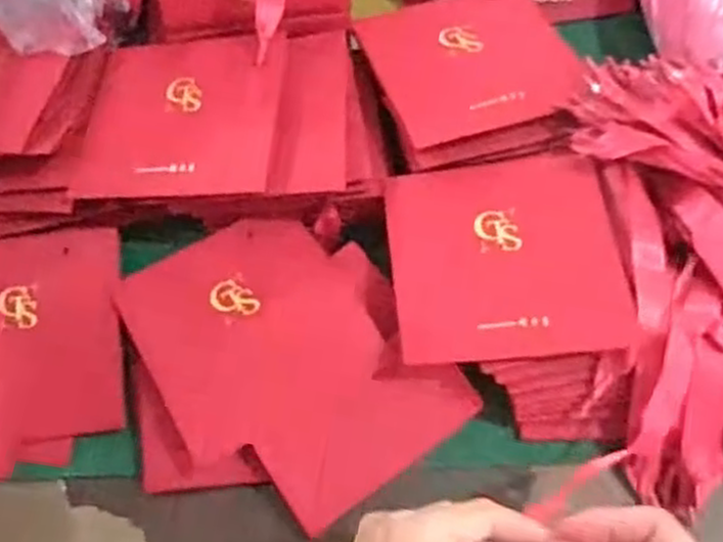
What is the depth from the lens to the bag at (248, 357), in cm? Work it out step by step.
Edges: (153, 386), (378, 272)
True size across the view ≈ 16.6 cm
Size in the image = sqrt((378 - 153)^2 + (386 - 272)^2) = 252 px
Focal length ≈ 790 px
Distance from the camera = focal length * true size / size in the image = 790 * 16.6 / 252 = 52.0 cm
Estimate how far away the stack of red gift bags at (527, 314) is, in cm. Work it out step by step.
Edges: (533, 155), (533, 441)
True size across the view ≈ 18.7 cm
Size in the image = 441 - 155 = 286 px
Distance from the camera = focal length * true size / size in the image = 790 * 18.7 / 286 = 51.7 cm
